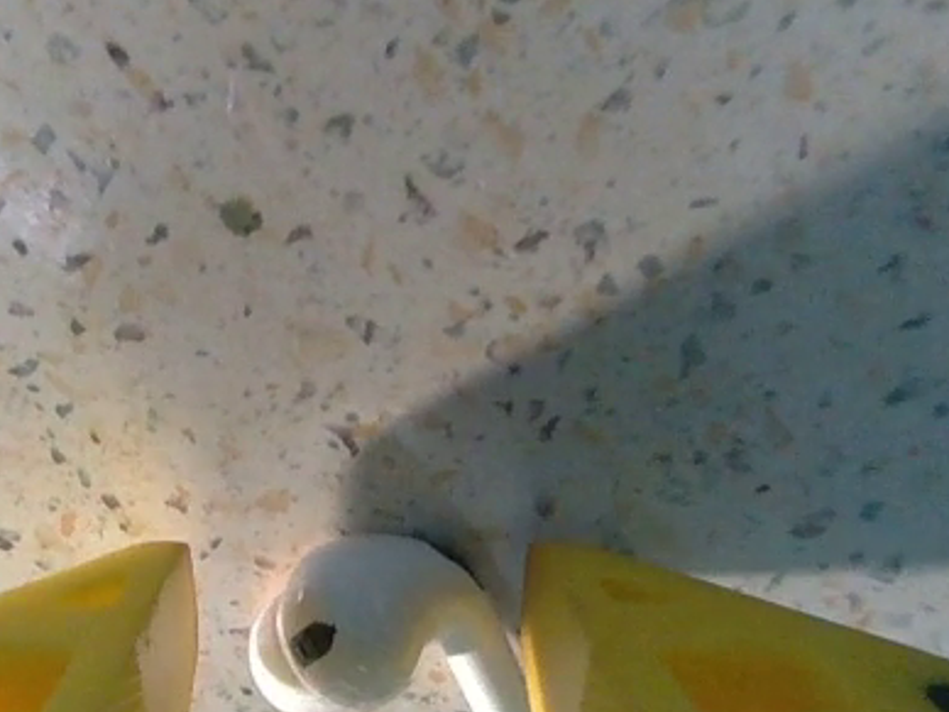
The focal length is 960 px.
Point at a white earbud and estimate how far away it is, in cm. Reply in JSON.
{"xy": [336, 642], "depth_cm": 8.7}
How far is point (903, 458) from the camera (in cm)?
8.9
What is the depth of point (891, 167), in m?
0.078
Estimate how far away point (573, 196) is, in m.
0.081
